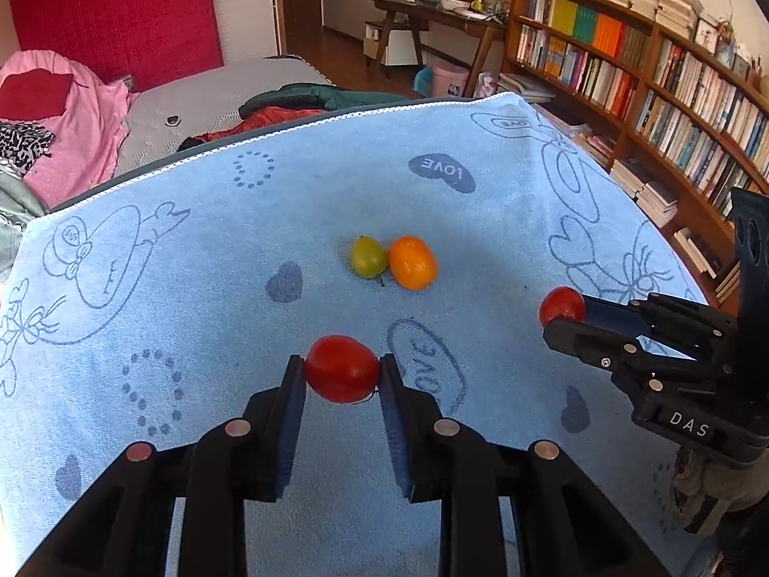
Query: Which image direction, right or left, takes a centred tool toward the blue towel located at (236, 246)?
Result: left
Query: Leaving out the nearer of the green fruit located at (368, 256) and the red tomato located at (339, 368) to the camera, is the green fruit located at (368, 256) the one left?
Result: yes
Query: Pushing the blue towel located at (236, 246) from its right side in the image, would it travel toward the edge or the middle of the photo?
Result: the edge
